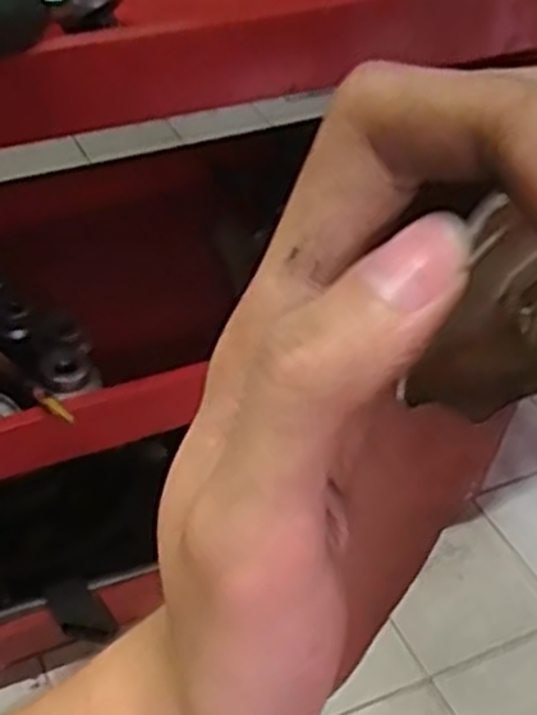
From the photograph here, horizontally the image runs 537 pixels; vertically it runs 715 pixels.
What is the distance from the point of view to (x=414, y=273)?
131 millimetres

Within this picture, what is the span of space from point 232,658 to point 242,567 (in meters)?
0.020

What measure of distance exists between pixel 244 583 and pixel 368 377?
0.038 meters

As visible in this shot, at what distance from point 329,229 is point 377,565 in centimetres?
8.5

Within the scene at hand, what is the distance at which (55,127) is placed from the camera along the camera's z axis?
0.536 metres

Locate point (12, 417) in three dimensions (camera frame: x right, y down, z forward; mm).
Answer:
(-207, 49, 700)

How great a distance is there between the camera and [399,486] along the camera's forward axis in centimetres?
18.5

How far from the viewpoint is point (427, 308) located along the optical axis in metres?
0.127

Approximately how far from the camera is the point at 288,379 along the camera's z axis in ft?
0.397

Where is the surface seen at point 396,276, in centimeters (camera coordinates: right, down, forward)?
(1.8, -1.1, 13.1)

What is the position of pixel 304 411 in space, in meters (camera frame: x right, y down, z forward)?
(0.005, 0.007, 0.122)

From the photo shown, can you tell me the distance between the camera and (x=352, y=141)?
0.444 ft

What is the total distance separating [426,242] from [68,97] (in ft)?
1.410

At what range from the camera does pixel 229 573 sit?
0.438ft

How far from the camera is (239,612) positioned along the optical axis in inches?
5.38

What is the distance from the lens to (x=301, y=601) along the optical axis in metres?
0.137

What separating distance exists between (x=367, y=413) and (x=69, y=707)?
9.7 centimetres
